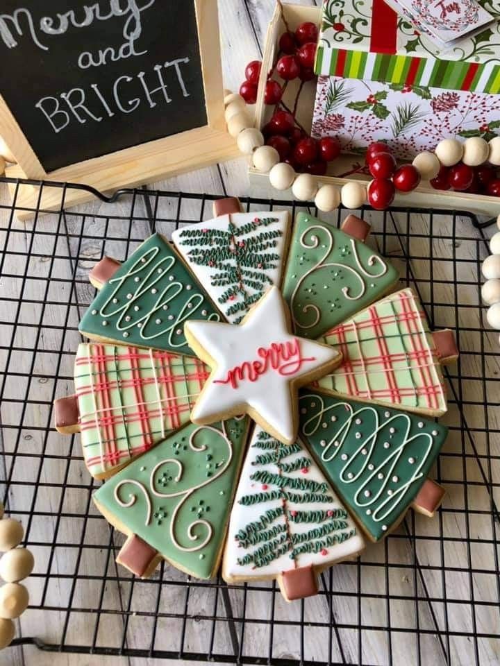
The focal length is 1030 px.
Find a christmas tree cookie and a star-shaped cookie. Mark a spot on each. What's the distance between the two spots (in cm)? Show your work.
Christmas tree cookie: at (286, 519), depth ≈ 64.5 cm
Star-shaped cookie: at (257, 368), depth ≈ 65.8 cm
Gap in the image plane ≈ 9.7 cm
Depth gap = 65.8 - 64.5 = 1.3 cm
Distance = √(gap in the image plane² + depth gap²) = √(9.7² + 1.3²) = 9.8 cm
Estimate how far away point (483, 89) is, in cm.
69.5
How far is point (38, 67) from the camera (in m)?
0.669
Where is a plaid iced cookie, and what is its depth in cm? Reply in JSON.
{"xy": [127, 402], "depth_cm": 66.6}
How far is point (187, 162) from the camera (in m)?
0.791
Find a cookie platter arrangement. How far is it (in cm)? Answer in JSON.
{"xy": [257, 398], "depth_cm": 65.2}
